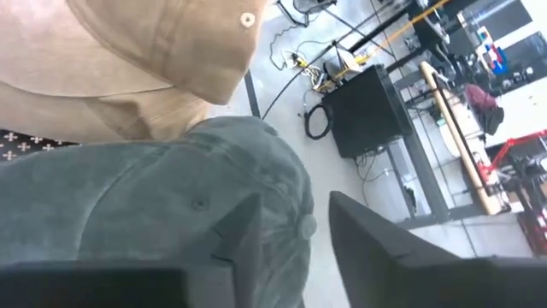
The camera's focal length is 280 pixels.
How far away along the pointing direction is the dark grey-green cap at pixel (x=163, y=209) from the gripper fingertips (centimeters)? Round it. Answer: 3
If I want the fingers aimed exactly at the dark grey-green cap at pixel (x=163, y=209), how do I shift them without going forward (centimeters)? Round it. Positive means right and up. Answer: [-7, -2]
